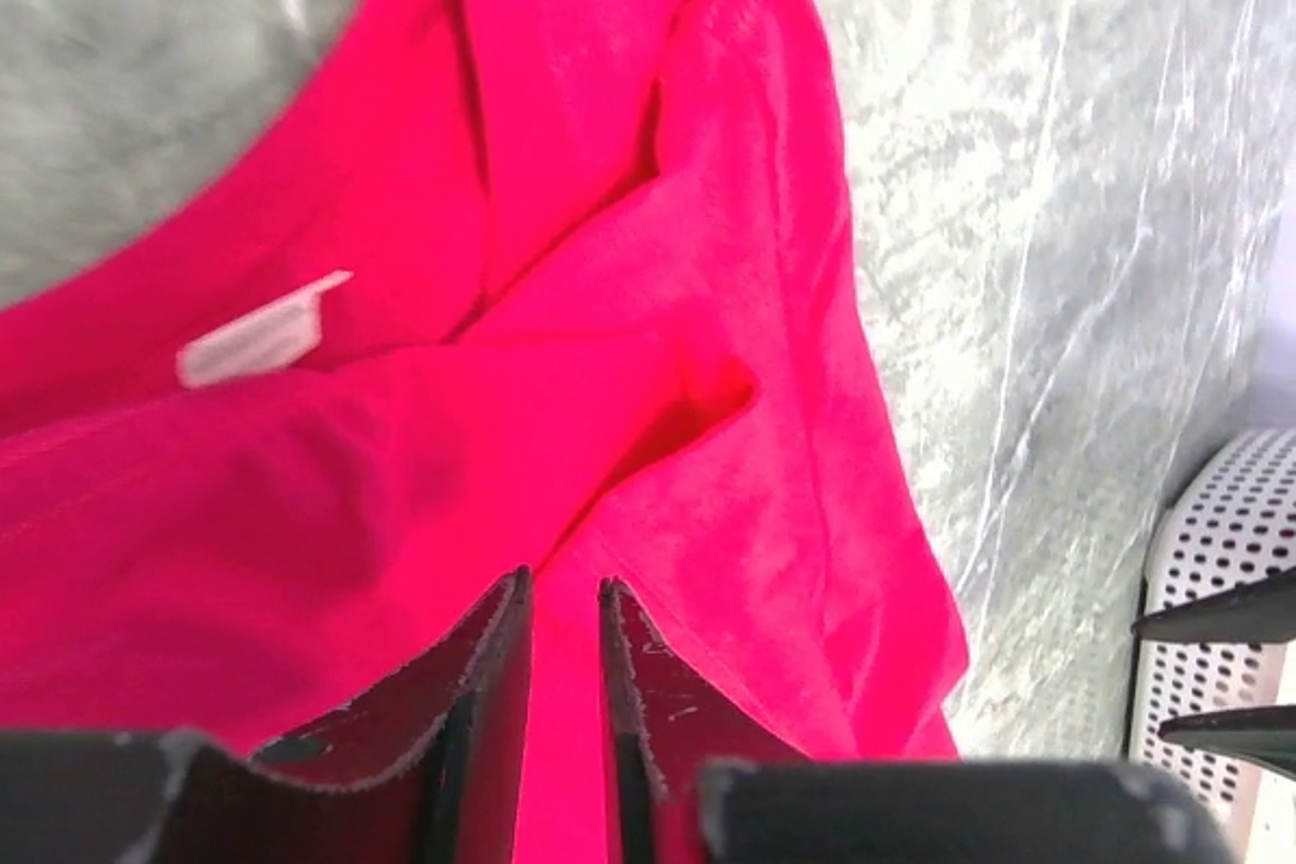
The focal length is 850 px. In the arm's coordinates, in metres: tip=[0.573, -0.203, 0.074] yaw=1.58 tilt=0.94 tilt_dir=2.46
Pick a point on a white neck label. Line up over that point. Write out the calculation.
White neck label: at (281, 331)
Where the gripper would land: (447, 546)
Gap right in the image ≈ -0.031 m
Gap up in the image ≈ 0.045 m
Image right, in the arm's axes = (cos(yaw), sin(yaw)) = (cos(1.58), sin(1.58)) = (-0.009, 1.000)
Image up, in the arm's axes = (-sin(yaw), cos(yaw)) = (-1.000, -0.009)
Move = gap right × image right + gap up × image up = -0.031 × (-0.009, 1.000) + 0.045 × (-1.000, -0.009) = (-0.045, -0.031) m
Goal = tip + move = (0.573, -0.203) + (-0.045, -0.031) = (0.528, -0.234) m
Length of the move = √((-0.045)² + (-0.031)²) = 0.055 m
Lined up already (within 0.02 m)? 0.055 ≥ 0.02, so no
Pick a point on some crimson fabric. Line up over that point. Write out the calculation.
Crimson fabric: at (589, 370)
Where the gripper would land: (447, 546)
Gap right in the image ≈ 0.037 m
Gap up in the image ≈ 0.036 m
Image right, in the arm's axes = (cos(yaw), sin(yaw)) = (cos(1.58), sin(1.58)) = (-0.009, 1.000)
Image up, in the arm's axes = (-sin(yaw), cos(yaw)) = (-1.000, -0.009)
Move = gap right × image right + gap up × image up = 0.037 × (-0.009, 1.000) + 0.036 × (-1.000, -0.009) = (-0.036, 0.037) m
Goal = tip + move = (0.573, -0.203) + (-0.036, 0.037) = (0.537, -0.166) m
Length of the move = √((-0.036)² + 0.037²) = 0.052 m
Lined up already (within 0.02 m)? 0.052 ≥ 0.02, so no
